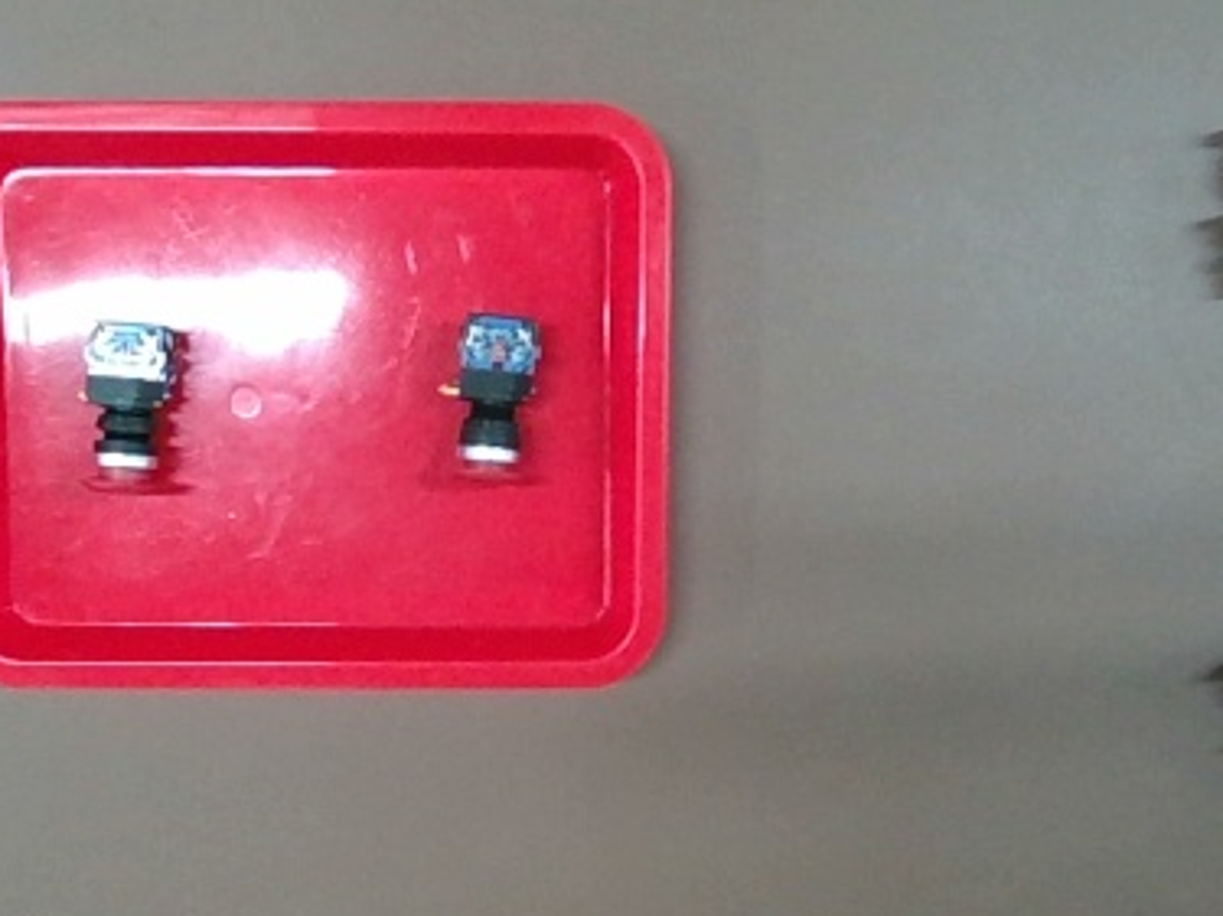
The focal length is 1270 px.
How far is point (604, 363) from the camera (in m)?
0.600
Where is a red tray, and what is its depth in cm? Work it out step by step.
Position in the image: (314, 542)
Edges: (298, 105), (298, 682)
Apparent size = 682 - 105 = 577 px
True size ≈ 26.0 cm
Depth = focal length × true size / apparent size = 1270 × 26.0 / 577 = 57.2 cm
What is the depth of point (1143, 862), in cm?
63.5
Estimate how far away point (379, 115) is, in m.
0.559
